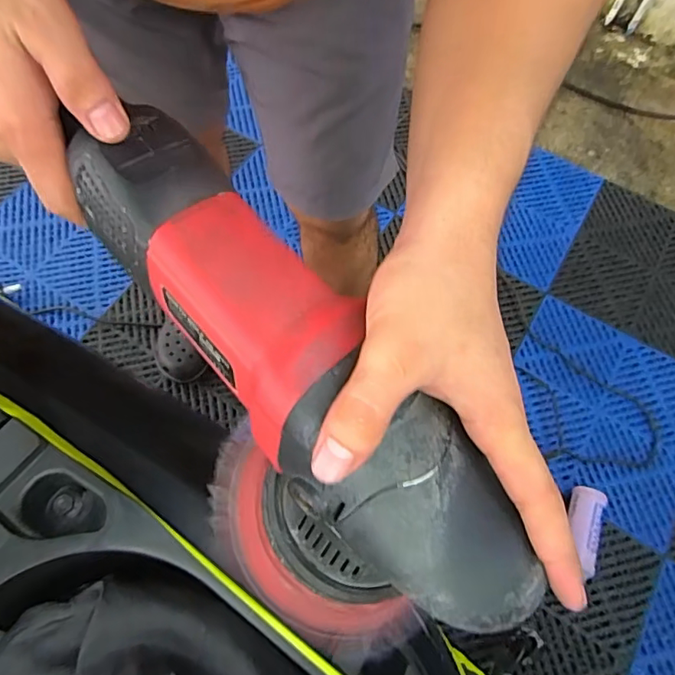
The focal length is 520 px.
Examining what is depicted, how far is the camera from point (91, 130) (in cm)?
23.3

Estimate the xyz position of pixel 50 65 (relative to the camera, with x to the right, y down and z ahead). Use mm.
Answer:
(-123, -117, 218)

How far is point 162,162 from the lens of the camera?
0.242 metres

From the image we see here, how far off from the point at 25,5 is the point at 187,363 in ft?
2.772

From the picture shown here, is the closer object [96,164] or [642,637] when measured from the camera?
[96,164]

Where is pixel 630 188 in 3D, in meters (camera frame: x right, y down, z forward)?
(0.720, -0.366, 1.265)

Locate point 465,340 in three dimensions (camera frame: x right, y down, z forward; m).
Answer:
(0.051, 0.001, 0.208)

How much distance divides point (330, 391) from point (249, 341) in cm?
4.3

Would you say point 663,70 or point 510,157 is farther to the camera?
point 663,70

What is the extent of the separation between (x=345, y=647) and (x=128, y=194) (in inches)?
10.74

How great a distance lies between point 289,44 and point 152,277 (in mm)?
343

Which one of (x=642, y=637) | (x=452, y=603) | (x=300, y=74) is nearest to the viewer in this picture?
(x=452, y=603)

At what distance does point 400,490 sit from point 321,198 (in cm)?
44.6

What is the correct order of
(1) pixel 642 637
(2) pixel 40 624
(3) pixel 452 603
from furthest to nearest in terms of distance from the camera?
(1) pixel 642 637
(2) pixel 40 624
(3) pixel 452 603

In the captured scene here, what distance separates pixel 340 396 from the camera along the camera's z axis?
7.78 inches

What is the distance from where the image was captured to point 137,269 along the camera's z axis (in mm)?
250

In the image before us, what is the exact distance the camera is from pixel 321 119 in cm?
52.3

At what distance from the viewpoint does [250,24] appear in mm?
478

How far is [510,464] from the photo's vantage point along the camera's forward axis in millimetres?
218

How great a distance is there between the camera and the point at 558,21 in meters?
0.253

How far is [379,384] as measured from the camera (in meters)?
0.191
